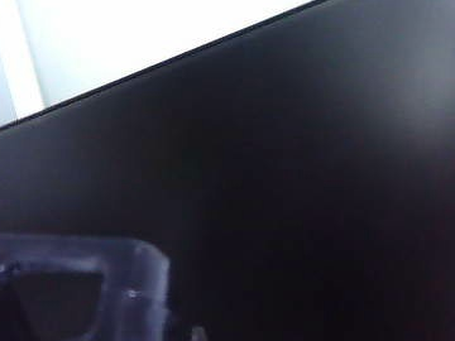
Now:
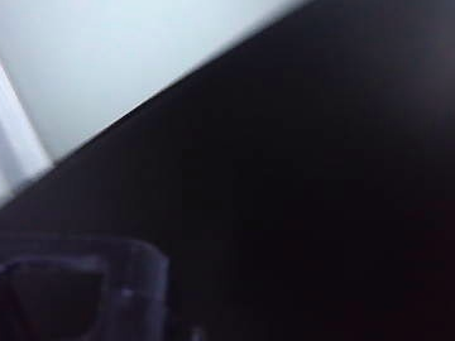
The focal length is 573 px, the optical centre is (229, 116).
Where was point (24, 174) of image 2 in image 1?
[13, 113]
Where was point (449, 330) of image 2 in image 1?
out of view
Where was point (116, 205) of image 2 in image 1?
[113, 159]
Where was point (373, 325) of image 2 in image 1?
[347, 332]
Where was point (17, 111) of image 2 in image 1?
[16, 42]
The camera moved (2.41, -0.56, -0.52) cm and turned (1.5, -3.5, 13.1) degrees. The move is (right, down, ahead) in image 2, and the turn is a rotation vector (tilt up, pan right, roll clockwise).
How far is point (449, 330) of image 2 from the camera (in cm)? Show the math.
Same point in image 1: out of view, so can't triangulate
Estimated depth: about 23.7 cm
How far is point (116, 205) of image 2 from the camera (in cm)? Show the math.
Same point in image 1: (113, 159)
Lens distortion: small
Corrected for the turn = (113, 159) rotated by (-1.5, 3.5, -13.1) degrees = (163, 195)
Disparity in x = 163 - 116 = 47 px
Pixels from centre = 163 - 229 = -66 px
Depth = (focal length * move right - pixels from centre * move ahead) / disparity = (573 * 2.41 - (-66) * (-0.52)) / 47 = (1380.93 - 34.32) / 47 = 1346.61 / 47 = 28.7 cm
